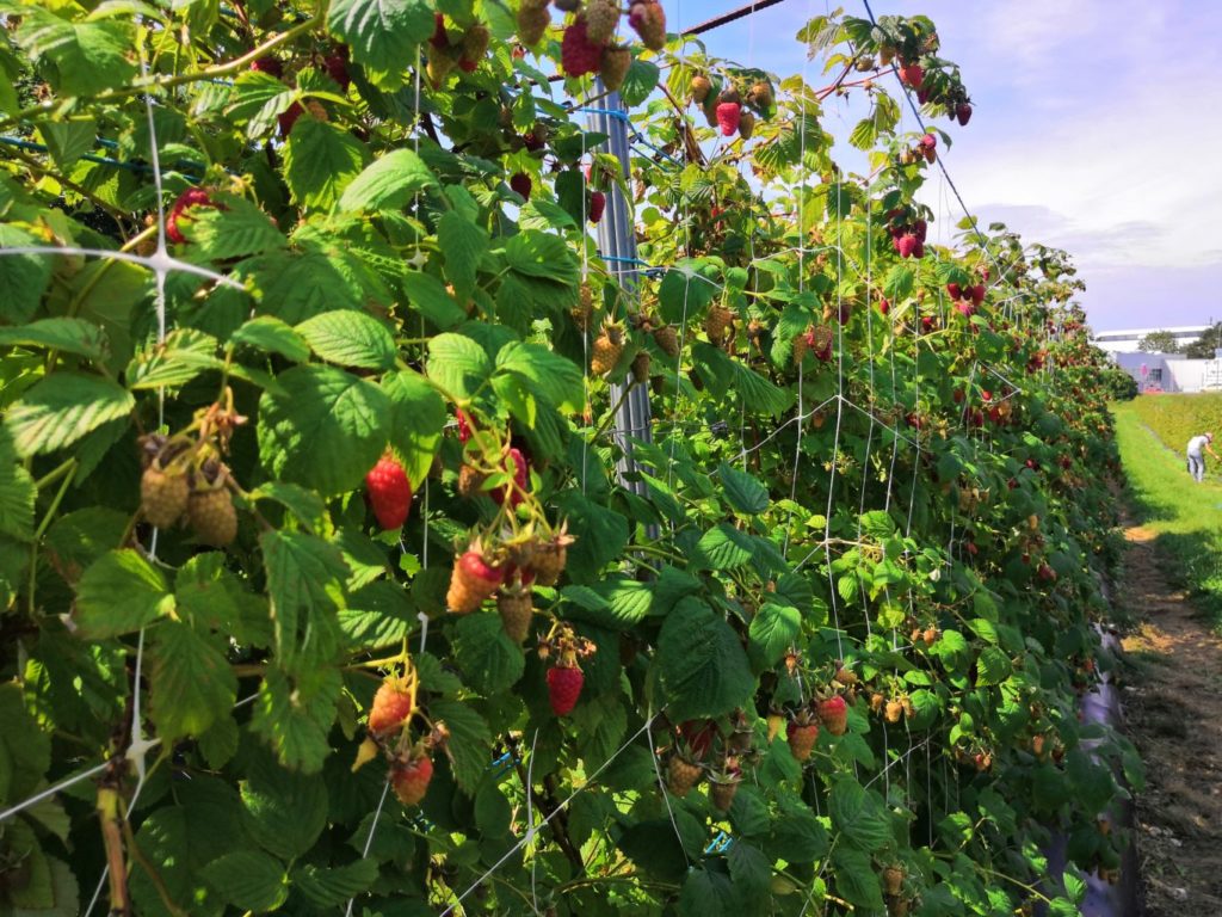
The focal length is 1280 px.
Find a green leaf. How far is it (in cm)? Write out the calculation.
Position in the image: (322, 428)
Edge pixels: (258, 430), (386, 425)
Size in pixels = sqrt((386 - 258)^2 + (430 - 425)^2) = 128 px
True size: about 5.2 cm
Distance = focal length * true size / size in pixels = 1280 * 5.2 / 128 = 52.0 cm
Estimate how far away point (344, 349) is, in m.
0.526
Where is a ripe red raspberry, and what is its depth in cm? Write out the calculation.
Position in the image: (389, 493)
Edge pixels: (384, 455), (394, 527)
Size in pixels = sqrt((394 - 384)^2 + (527 - 455)^2) = 73 px
True size: about 3.1 cm
Distance = focal length * true size / size in pixels = 1280 * 3.1 / 73 = 54.4 cm
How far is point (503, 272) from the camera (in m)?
0.668
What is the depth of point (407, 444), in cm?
55.2
